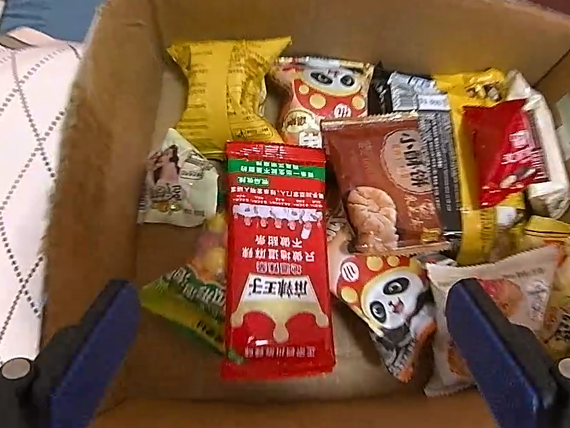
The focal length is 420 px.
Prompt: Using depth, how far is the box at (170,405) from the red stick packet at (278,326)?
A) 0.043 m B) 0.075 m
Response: B

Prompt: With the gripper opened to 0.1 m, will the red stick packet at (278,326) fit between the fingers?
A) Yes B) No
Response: A

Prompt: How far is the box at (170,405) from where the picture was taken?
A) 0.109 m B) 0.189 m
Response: B

